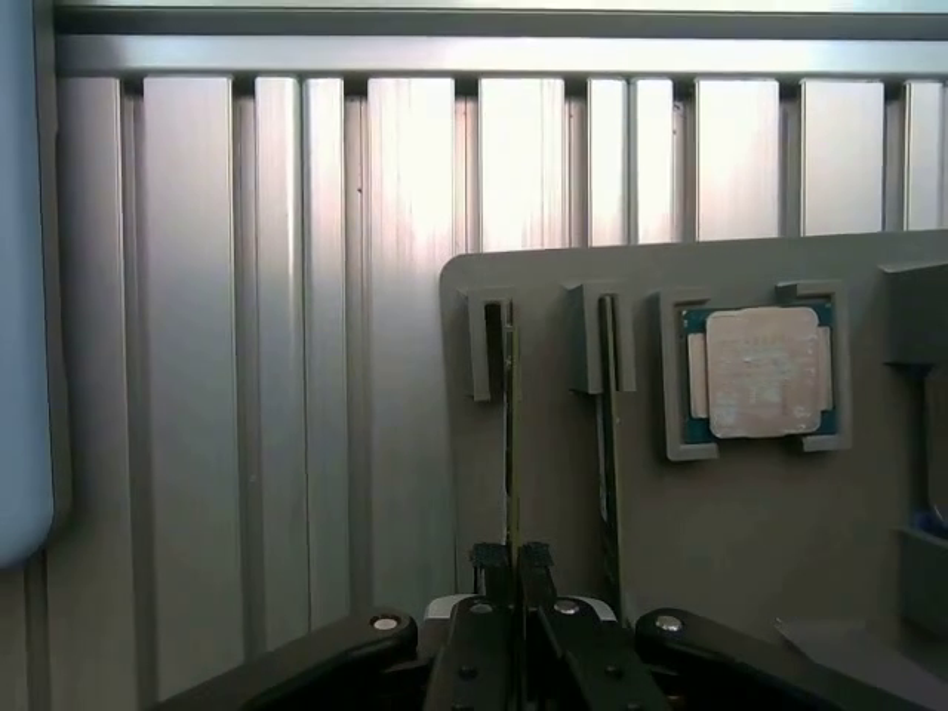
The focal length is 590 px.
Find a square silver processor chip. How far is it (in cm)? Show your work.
Location: (765, 393)
Edge pixels: (760, 308), (768, 436)
Apparent size = sqrt((768 - 760)^2 + (436 - 308)^2) = 128 px
True size ≈ 4.3 cm
Depth = focal length * true size / apparent size = 590 * 4.3 / 128 = 19.8 cm
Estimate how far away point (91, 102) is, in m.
0.206
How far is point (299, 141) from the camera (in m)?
0.210
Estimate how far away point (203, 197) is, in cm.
20.8
